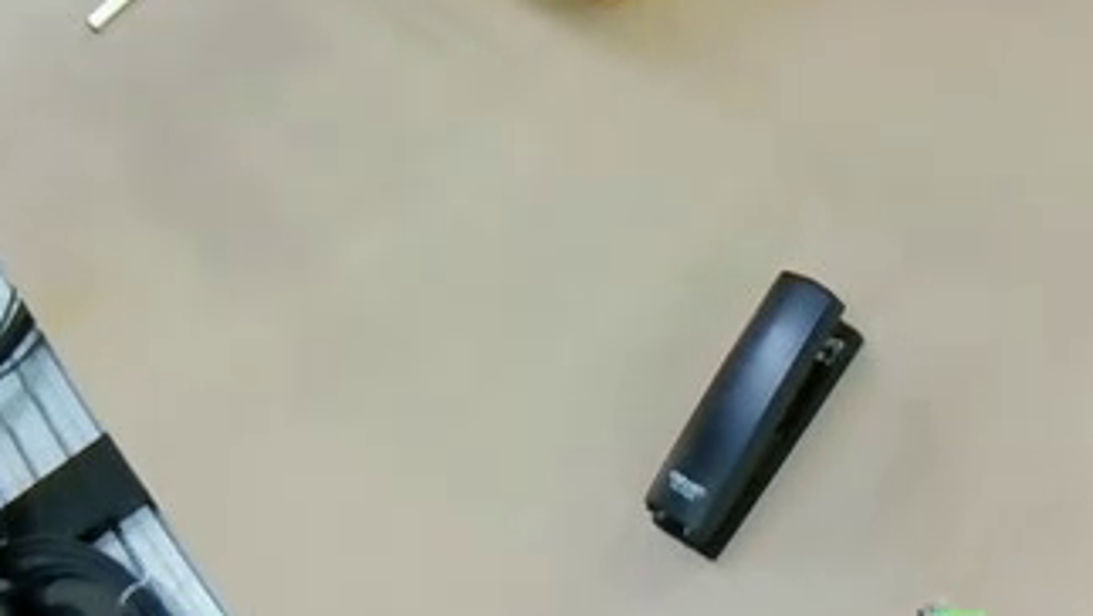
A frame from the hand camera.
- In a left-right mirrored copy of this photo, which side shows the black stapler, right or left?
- Left
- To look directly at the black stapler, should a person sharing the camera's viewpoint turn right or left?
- Right
